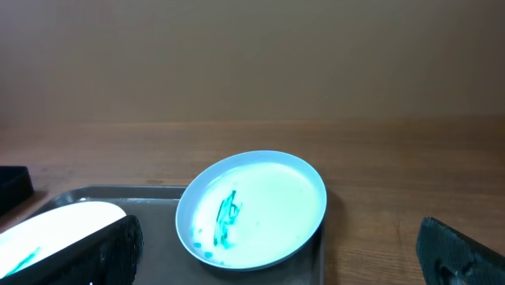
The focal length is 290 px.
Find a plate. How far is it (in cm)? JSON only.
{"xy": [252, 208], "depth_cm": 35.9}
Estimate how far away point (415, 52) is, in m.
0.517
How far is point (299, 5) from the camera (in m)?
0.517
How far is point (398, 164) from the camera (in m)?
0.437
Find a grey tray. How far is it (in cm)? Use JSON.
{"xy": [169, 266], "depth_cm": 30.6}
